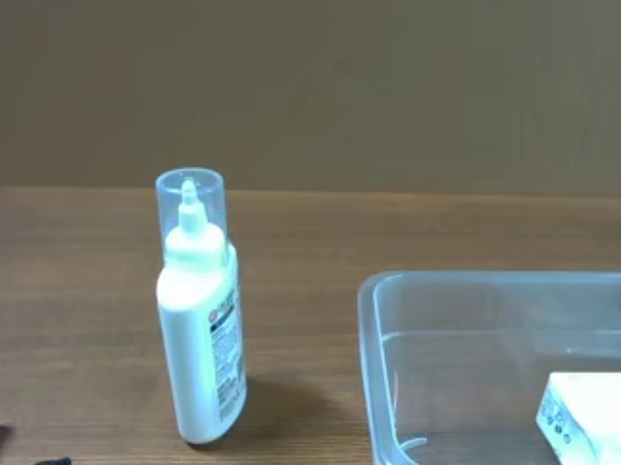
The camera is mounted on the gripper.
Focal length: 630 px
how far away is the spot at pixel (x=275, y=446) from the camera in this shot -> 33.0 cm
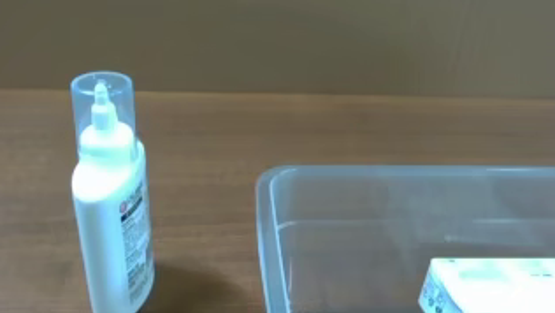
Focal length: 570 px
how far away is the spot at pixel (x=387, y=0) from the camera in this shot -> 58.8 cm
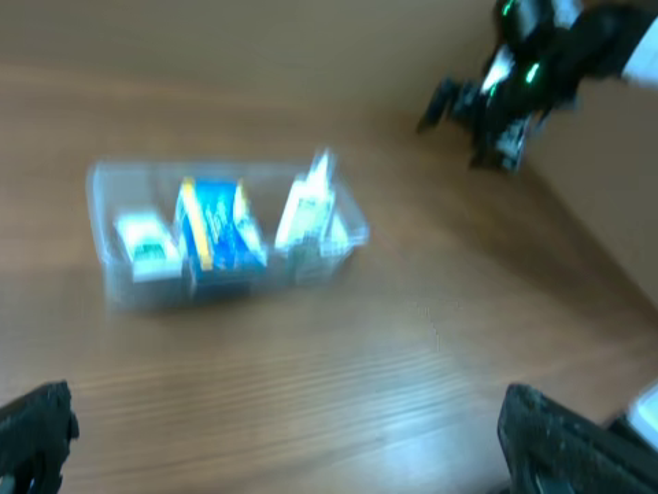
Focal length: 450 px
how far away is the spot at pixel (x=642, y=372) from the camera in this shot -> 75.6 cm
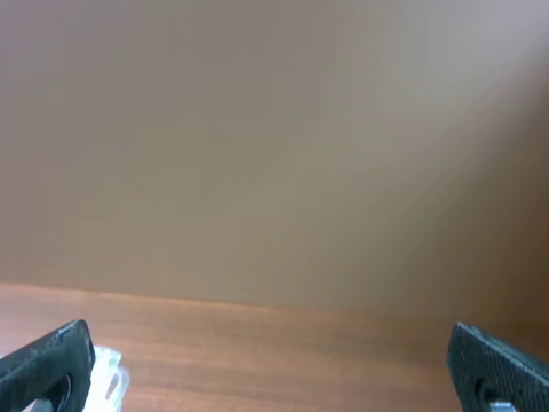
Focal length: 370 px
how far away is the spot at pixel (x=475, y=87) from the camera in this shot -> 56.6 cm
